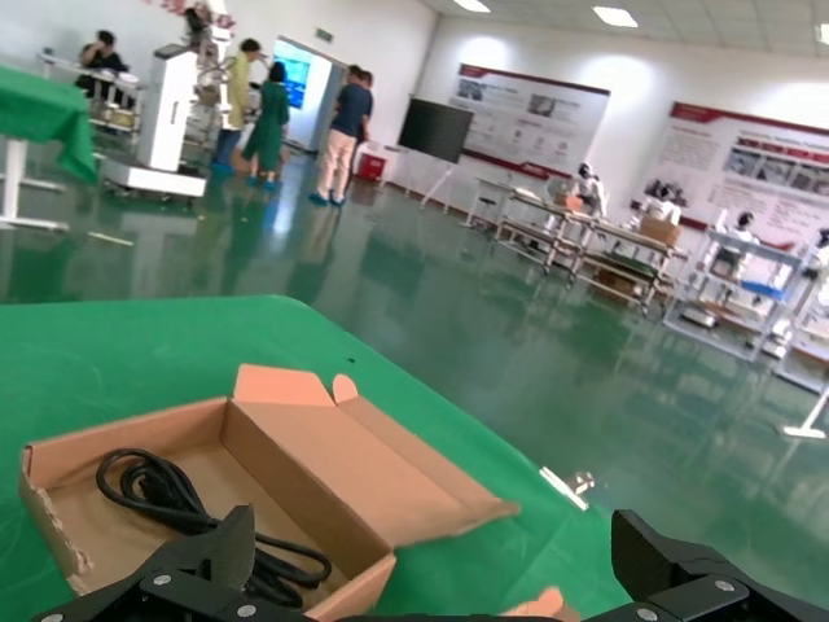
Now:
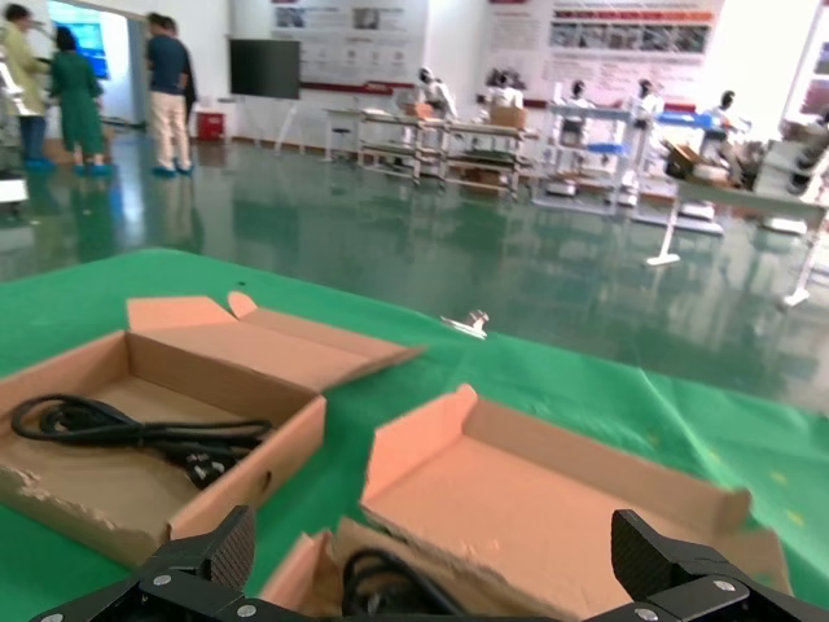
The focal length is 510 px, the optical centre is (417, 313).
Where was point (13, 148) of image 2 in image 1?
[208, 149]
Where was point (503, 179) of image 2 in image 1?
[637, 290]
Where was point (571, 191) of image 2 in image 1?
[709, 322]
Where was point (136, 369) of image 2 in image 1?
[225, 438]
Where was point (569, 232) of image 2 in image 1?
[694, 365]
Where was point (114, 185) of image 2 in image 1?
[274, 201]
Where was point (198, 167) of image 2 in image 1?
[349, 202]
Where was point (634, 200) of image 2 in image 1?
[782, 352]
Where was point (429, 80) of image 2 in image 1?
[587, 176]
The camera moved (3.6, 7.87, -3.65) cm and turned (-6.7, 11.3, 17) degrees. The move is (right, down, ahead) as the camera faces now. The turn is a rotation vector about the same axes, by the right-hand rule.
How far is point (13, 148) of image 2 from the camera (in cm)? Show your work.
In image 1: (208, 149)
Lens distortion: small
Without the rotation = (208, 149) rotated by (6.7, -11.3, -17) degrees = (10, 154)
Disparity in y = 154 − 148 = 6 px, too small to triangulate
Estimated depth ≈ 444.4 cm
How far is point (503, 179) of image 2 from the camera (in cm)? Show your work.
In image 1: (637, 290)
Lens distortion: small
Without the rotation = (637, 290) rotated by (6.7, -11.3, -17) degrees = (506, 187)
Disparity in y = 187 − 179 = 8 px, too small to triangulate
Estimated depth ≈ 496.4 cm
